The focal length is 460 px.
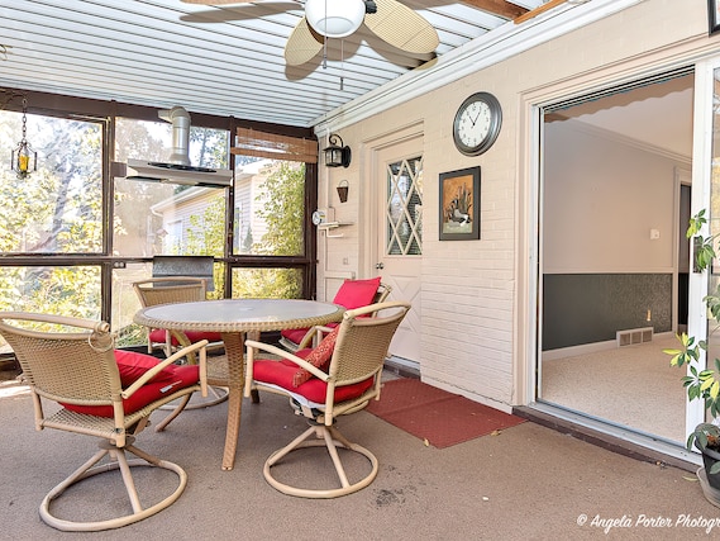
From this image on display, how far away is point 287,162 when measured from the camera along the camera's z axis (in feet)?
18.1

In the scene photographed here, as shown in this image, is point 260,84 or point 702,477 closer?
point 702,477

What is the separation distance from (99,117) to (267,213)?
191cm

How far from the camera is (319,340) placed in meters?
3.10

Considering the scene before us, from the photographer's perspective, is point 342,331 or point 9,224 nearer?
point 342,331

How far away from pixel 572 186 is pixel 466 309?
2.14m

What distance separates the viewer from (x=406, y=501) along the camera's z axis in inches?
81.9

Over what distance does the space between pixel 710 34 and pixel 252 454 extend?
10.3 feet

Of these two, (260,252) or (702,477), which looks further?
(260,252)

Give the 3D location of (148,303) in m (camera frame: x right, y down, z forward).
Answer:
(-1.64, 0.26, 3.59)

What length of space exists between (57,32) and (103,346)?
273 cm

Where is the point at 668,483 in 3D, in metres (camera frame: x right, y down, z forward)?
(1.48, 1.02, 2.23)

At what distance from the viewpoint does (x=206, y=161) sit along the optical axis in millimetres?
5043

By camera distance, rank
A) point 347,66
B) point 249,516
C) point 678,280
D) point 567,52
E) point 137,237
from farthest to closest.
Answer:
1. point 678,280
2. point 137,237
3. point 347,66
4. point 567,52
5. point 249,516

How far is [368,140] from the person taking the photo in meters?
4.75

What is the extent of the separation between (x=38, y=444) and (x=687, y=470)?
3.53 meters

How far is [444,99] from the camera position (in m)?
3.79

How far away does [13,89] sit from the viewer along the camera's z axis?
4.16m

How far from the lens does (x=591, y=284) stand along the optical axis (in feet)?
16.2

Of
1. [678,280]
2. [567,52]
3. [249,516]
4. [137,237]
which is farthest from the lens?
[678,280]

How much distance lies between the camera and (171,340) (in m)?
3.34

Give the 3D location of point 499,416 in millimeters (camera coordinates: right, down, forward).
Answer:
(947, 991, 3159)

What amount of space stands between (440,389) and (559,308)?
1714 millimetres
